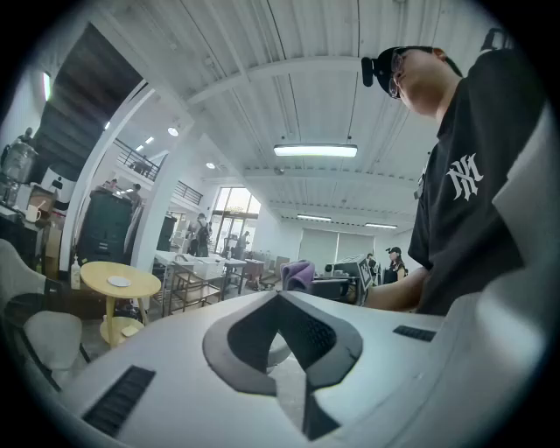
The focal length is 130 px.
### Pixel (381, 189) is how far from the camera?
It's 2.54 meters away.

### Pixel (363, 204) is how far from the camera?
It's 3.44 meters away.

### Pixel (367, 225) is how far from the camera?
It's 4.05 meters away.

### Pixel (332, 180) is how far from the camera?
It's 2.40 meters away.

### Pixel (204, 132) is how far from the camera?
It's 1.55 meters away.

### Pixel (255, 166) is how far from the camera?
It's 2.71 meters away.

### What's the distance to pixel (247, 291) from the camera position?
I'd estimate 2.90 meters.

### Please estimate how far pixel (363, 204) lies from pixel (332, 180).
They're about 1.76 meters apart.

